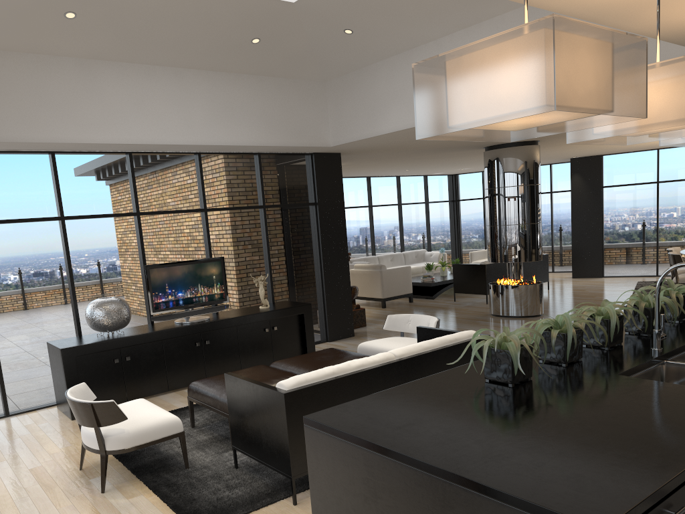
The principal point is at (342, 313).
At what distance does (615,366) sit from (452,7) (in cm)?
429

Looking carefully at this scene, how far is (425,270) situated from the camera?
14.3 m

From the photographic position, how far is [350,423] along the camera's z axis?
2.11 meters

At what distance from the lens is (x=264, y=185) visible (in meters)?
7.98

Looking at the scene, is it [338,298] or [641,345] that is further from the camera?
[338,298]

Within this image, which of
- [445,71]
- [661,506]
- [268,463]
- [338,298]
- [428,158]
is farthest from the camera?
[428,158]

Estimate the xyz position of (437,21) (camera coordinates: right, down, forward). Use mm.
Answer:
(932, -2872, 5814)

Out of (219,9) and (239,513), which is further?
(219,9)

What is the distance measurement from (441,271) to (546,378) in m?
10.9

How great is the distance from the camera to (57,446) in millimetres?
5240

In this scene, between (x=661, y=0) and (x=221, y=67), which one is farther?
(x=221, y=67)

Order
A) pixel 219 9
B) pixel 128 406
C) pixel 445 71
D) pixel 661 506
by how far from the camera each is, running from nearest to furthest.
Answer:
1. pixel 661 506
2. pixel 445 71
3. pixel 128 406
4. pixel 219 9

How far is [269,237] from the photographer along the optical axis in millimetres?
8090

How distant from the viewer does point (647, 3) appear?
2959 millimetres

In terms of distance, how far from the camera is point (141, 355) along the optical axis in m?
6.41

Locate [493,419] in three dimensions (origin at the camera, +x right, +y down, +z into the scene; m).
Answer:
(0.52, 0.36, 2.04)

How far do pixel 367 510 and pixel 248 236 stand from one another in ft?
20.6

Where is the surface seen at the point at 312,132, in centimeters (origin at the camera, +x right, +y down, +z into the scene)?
(-39, -233, 761)

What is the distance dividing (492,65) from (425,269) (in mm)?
11305

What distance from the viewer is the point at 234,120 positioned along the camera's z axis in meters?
6.93

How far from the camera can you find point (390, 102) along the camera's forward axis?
6.83 m

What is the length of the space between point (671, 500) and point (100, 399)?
577 cm

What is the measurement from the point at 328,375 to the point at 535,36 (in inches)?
104
